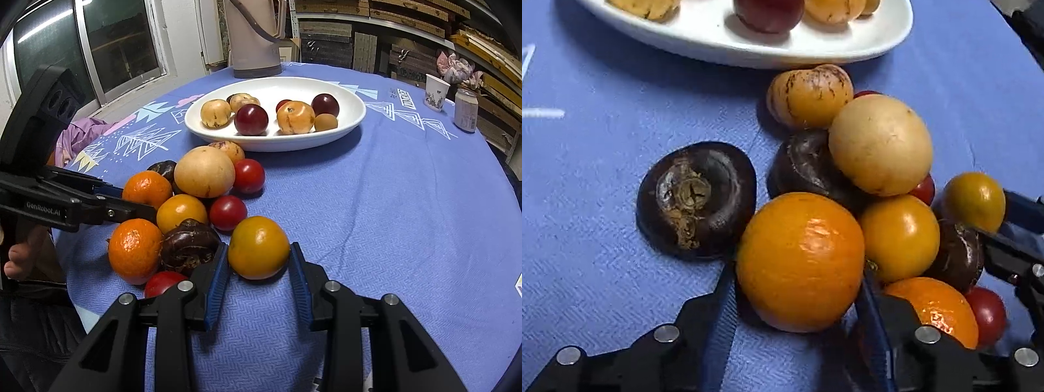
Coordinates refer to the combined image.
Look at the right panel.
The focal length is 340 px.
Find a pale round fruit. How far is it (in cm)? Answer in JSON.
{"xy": [878, 145], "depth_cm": 12.0}
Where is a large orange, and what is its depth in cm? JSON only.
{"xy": [799, 261], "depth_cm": 9.7}
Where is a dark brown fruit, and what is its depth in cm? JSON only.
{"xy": [696, 201], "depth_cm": 11.5}
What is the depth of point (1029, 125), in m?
0.289
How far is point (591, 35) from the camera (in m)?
0.152
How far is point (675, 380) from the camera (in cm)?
6.4
